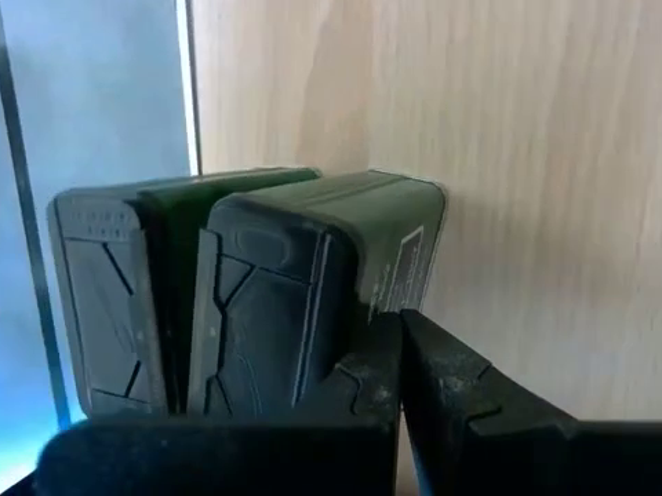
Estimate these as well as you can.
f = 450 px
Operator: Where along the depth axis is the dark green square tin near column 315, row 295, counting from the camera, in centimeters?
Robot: 8 cm, roughly.
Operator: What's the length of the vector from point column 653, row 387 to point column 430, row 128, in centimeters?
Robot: It comes to 11 cm.
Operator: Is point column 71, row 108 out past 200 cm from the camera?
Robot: no
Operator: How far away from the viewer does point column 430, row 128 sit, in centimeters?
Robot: Approximately 14 cm.
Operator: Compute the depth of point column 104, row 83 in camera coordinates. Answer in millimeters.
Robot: 1367 mm from the camera.
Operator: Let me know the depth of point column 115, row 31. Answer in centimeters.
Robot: Close to 131 cm.
